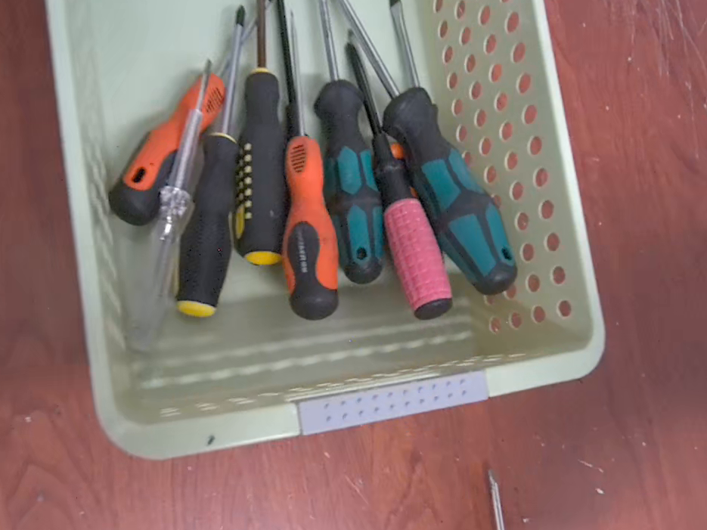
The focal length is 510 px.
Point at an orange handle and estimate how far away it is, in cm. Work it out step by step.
Pixel: (312, 252)
Opposite edges: (310, 138), (310, 319)
Apparent size = 319 - 138 = 181 px
Actual size ~ 8.6 cm
Distance = focal length * actual size / apparent size = 510 * 8.6 / 181 = 24.2 cm
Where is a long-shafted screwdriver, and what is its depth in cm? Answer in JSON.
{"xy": [206, 240], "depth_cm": 24.0}
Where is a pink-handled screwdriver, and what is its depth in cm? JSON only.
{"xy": [407, 227], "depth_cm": 25.3}
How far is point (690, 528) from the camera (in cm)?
32.6
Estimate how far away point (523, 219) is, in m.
0.263
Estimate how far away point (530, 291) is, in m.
0.259
